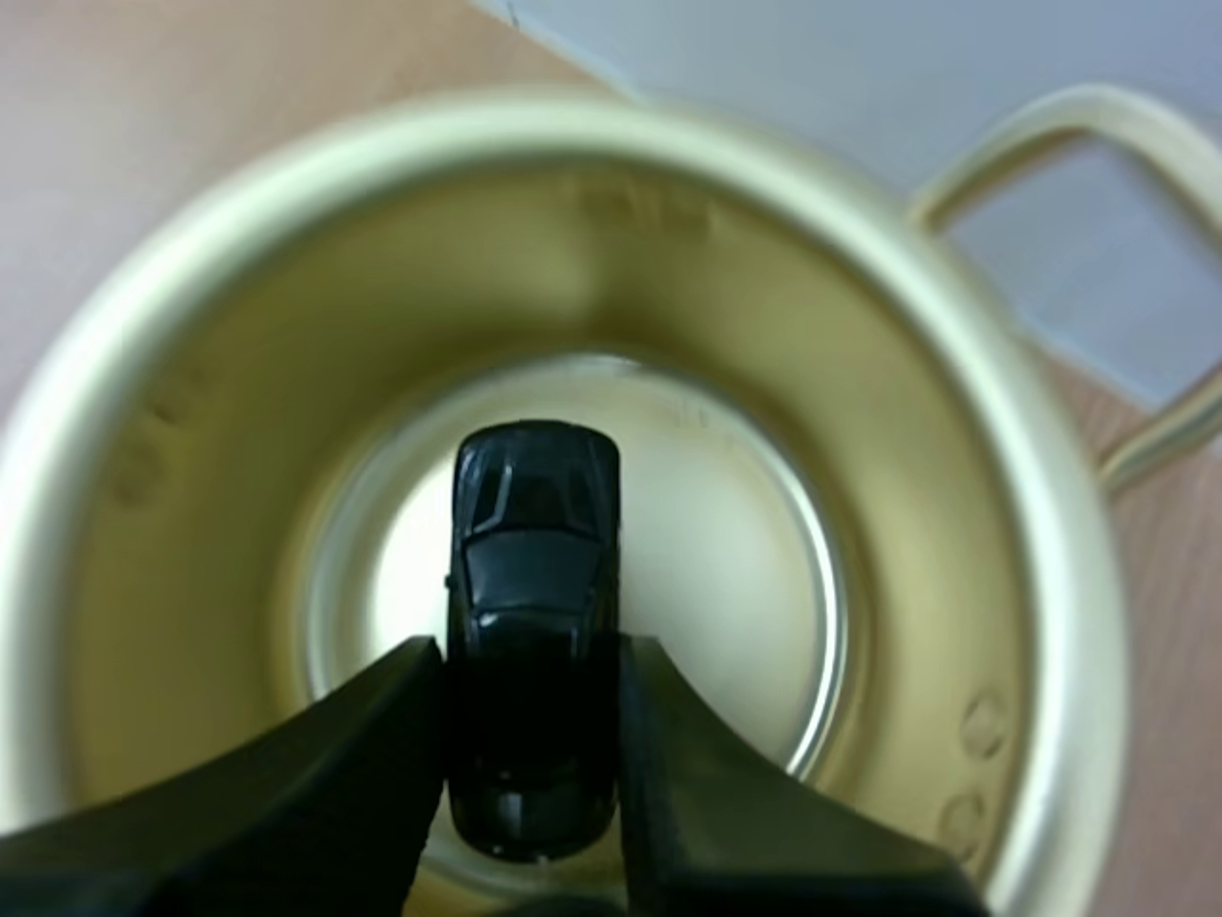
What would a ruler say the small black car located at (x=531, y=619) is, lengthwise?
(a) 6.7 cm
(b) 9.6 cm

(a)

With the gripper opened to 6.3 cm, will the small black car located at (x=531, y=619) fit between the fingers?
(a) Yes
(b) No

(a)

